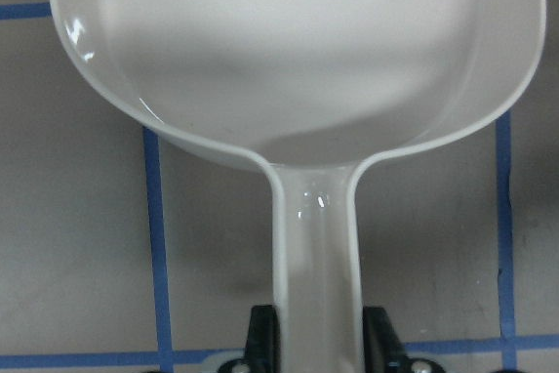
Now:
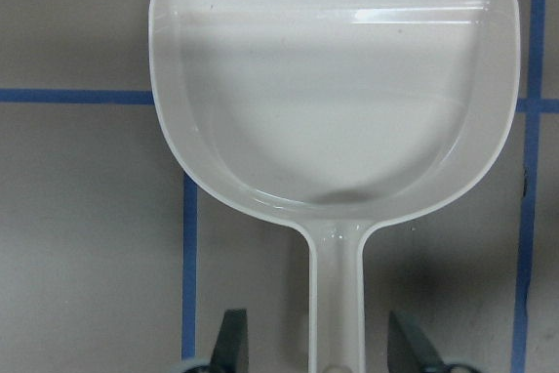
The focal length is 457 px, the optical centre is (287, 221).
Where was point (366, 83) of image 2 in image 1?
out of view
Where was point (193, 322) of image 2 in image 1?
[163, 243]
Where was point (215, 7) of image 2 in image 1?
out of view
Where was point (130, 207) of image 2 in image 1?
[86, 128]
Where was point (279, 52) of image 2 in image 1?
out of view
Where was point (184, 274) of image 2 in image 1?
[149, 194]
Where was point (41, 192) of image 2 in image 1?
out of view
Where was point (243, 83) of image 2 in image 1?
out of view
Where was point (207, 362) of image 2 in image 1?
on the gripper
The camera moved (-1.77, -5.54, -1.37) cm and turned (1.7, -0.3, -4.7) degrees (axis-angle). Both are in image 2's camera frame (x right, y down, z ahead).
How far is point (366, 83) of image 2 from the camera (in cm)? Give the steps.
In image 1: out of view, so can't triangulate
Estimated depth: about 31.8 cm
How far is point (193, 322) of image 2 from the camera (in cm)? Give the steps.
In image 1: (163, 243)
Lens distortion: small
Without the rotation = (163, 243) rotated by (-1.7, 0.3, 4.7) degrees = (163, 246)
Shift in y = 246 - 322 = -76 px
Pixels from centre = 246 - 221 = 25 px
Depth = (focal length * move down - pixels from centre * move ahead) / shift = (457 * (-5.54) - 25 * (-1.37)) / (-76) = (-2531.78 - (-34.25)) / (-76) = -2497.53 / (-76) = 32.9 cm
